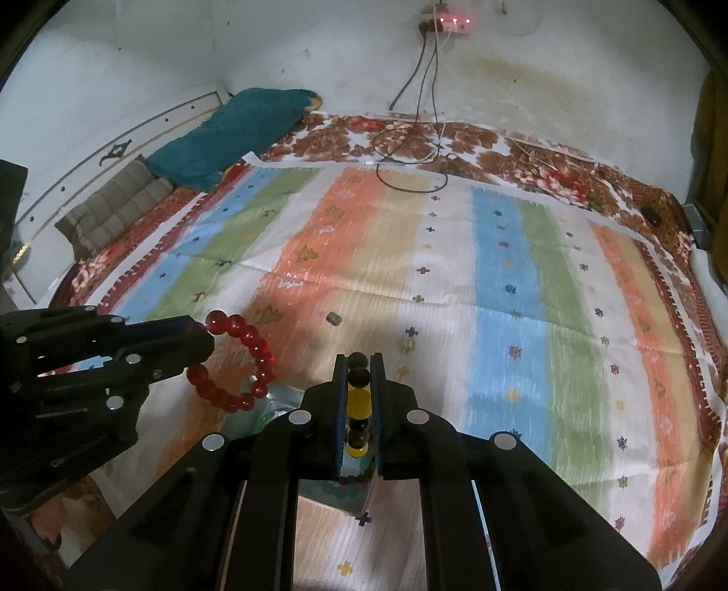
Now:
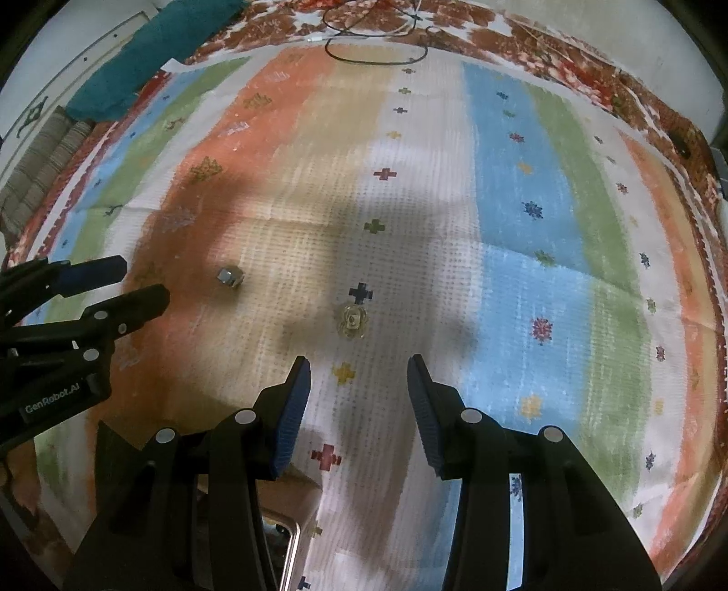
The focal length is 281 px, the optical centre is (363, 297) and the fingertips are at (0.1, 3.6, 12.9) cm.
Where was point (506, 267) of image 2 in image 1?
[491, 319]
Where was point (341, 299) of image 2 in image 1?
[400, 335]
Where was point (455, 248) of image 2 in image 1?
[462, 310]
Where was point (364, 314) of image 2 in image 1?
[414, 342]
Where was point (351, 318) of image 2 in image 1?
[407, 344]
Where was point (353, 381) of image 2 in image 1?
[407, 376]
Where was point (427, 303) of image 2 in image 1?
[447, 339]
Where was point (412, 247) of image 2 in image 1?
[439, 309]
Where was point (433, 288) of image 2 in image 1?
[451, 331]
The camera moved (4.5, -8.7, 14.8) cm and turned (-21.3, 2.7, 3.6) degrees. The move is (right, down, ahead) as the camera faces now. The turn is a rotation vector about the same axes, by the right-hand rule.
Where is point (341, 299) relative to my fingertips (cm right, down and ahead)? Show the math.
In image 1: (400, 335)
Lens distortion: small
Without the rotation = (400, 335) rotated by (21.3, -2.7, -3.6) degrees = (386, 227)
Disparity in y = 227 - 299 = -72 px
Pixels from centre = 227 - 297 = -70 px
Depth = (focal length * move down - pixels from centre * move ahead) / disparity = (281 * (-8.7) - (-70) * 14.8) / (-72) = (-2444.7 - (-1036)) / (-72) = -1408.7 / (-72) = 19.6 cm
Right of the camera = (x - centre x) * depth / focal length = (341 - 363) * 19.6 / 281 = -1.5 cm
Down from the camera = (y - centre y) * depth / focal length = (299 - 297) * 19.6 / 281 = 0.1 cm
From the fingertips = (right, down, depth) - fingertips = (-1.5, 0.1, 19.6) - (0.1, 3.6, 12.9) = (-1.6, -3.5, 6.7) cm
Would the fingertips close on that exact spot? no
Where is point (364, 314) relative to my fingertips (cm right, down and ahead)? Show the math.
In image 1: (414, 342)
Lens distortion: small
Without the rotation = (414, 342) rotated by (21.3, -2.7, -3.6) degrees = (400, 233)
Disparity in y = 233 - 314 = -81 px
Pixels from centre = 233 - 297 = -64 px
Depth = (focal length * move down - pixels from centre * move ahead) / disparity = (281 * (-8.7) - (-64) * 14.8) / (-81) = (-2444.7 - (-947.2)) / (-81) = -1497.5 / (-81) = 18.5 cm
Right of the camera = (x - centre x) * depth / focal length = (364 - 363) * 18.5 / 281 = 0.1 cm
Down from the camera = (y - centre y) * depth / focal length = (314 - 297) * 18.5 / 281 = 1.1 cm
From the fingertips = (right, down, depth) - fingertips = (0.1, 1.1, 18.5) - (0.1, 3.6, 12.9) = (0.0, -2.5, 5.6) cm
Would the fingertips close on that exact spot? no
